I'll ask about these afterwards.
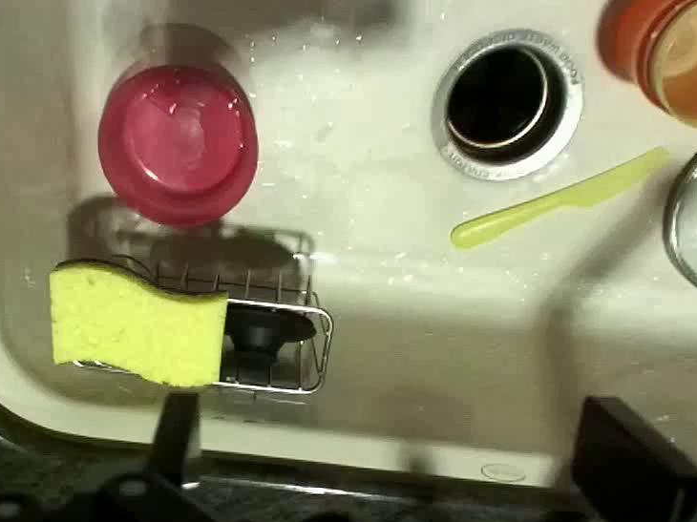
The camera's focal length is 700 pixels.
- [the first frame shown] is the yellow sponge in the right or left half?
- left
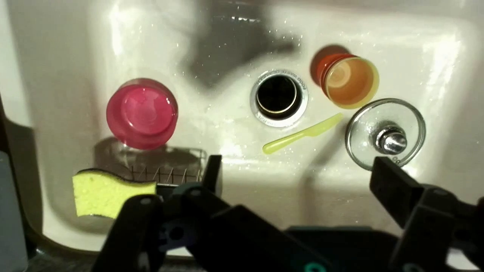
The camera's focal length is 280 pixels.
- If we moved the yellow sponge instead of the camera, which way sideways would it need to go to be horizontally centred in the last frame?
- right
